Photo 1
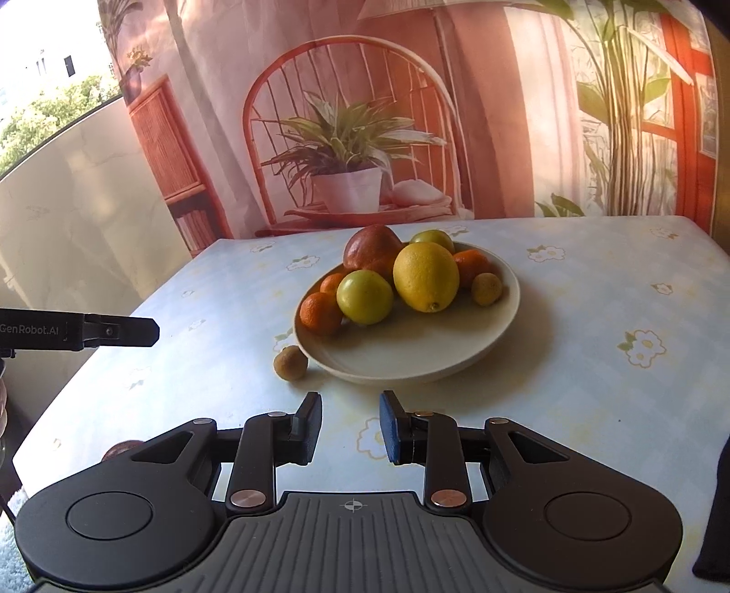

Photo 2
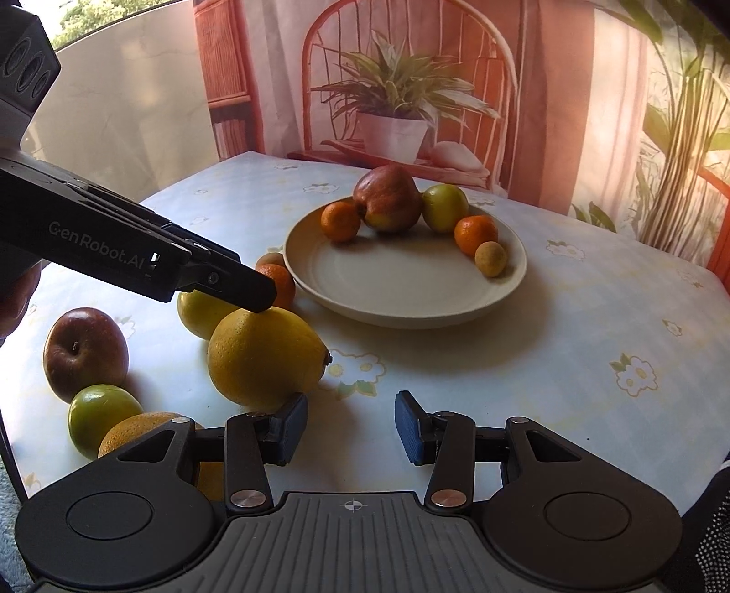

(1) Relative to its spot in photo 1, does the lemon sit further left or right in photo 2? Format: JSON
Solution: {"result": "left"}
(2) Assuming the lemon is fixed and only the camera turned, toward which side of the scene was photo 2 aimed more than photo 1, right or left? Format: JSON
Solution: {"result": "right"}
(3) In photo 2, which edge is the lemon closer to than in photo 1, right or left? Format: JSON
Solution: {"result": "left"}
